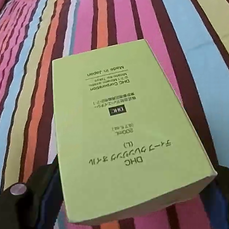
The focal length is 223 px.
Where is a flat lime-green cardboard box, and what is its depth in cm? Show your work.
Location: (124, 131)
Edge pixels: (56, 146), (188, 116)
Apparent size = √((188 - 56)² + (146 - 116)²) = 135 px
Physical size ≈ 5.5 cm
Depth = focal length · physical size / apparent size = 223 · 5.5 / 135 = 9.1 cm
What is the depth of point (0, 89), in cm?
34.3
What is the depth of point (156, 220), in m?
0.14
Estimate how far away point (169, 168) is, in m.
0.07
